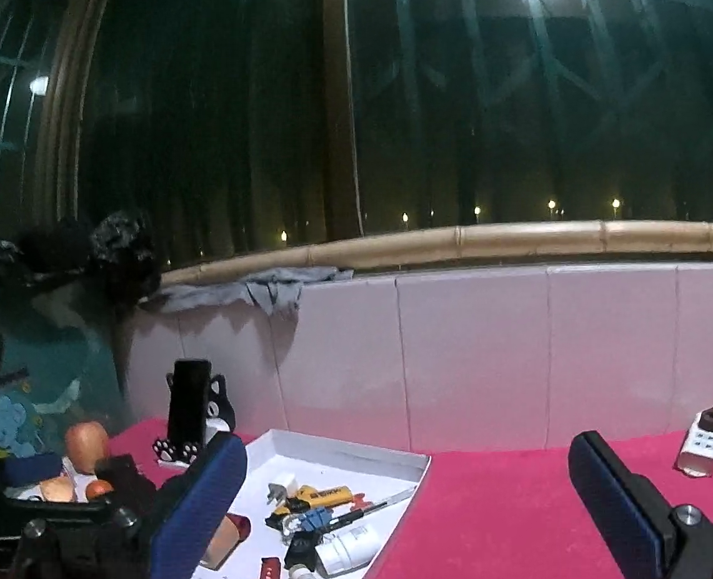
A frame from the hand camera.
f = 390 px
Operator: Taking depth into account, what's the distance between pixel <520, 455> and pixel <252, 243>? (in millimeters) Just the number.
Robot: 652
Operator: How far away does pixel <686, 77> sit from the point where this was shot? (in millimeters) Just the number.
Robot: 491
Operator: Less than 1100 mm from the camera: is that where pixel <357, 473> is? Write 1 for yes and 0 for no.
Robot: 1
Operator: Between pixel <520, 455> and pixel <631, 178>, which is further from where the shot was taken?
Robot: pixel <631, 178>
